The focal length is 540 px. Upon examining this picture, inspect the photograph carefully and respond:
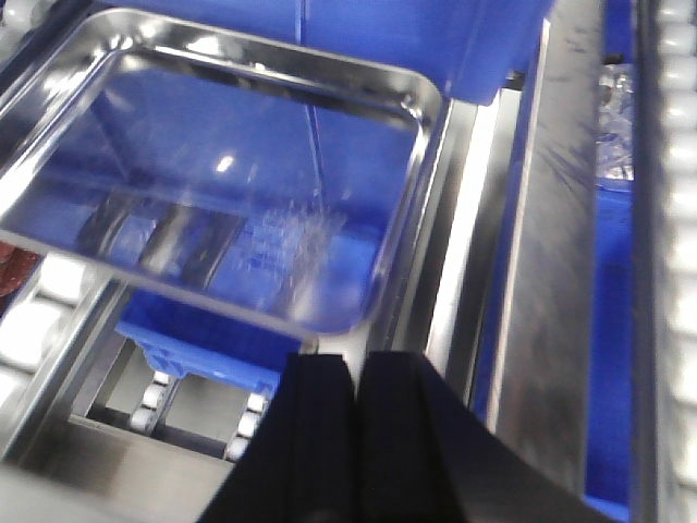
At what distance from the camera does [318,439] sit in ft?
0.289

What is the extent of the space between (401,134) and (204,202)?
0.437ft

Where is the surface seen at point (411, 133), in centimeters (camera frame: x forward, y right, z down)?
(35.1, 4.1, -7.2)

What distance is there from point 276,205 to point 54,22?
0.199 metres

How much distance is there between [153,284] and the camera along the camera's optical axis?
25.9 centimetres

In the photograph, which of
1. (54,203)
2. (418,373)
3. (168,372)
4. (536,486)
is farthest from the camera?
(168,372)

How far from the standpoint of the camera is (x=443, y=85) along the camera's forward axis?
1.144 ft

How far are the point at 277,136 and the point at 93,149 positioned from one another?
0.384 ft

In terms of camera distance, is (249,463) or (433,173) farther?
(433,173)

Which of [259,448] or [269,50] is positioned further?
[269,50]

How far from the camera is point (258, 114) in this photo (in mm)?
367

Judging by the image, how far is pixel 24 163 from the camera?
0.322 meters

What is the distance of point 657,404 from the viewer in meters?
0.249

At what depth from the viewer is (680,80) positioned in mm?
349

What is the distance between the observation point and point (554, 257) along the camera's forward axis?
0.263 m

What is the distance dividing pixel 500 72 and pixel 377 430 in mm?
292

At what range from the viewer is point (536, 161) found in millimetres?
293

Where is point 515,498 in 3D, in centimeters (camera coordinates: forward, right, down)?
(6.9, 2.1, 3.2)

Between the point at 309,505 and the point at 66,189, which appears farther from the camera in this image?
the point at 66,189

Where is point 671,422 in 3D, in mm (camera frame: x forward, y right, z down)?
(244, 145, 80)

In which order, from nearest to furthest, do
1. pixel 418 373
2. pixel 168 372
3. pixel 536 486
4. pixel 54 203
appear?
pixel 536 486, pixel 418 373, pixel 54 203, pixel 168 372

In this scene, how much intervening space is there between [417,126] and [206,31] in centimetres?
15.8
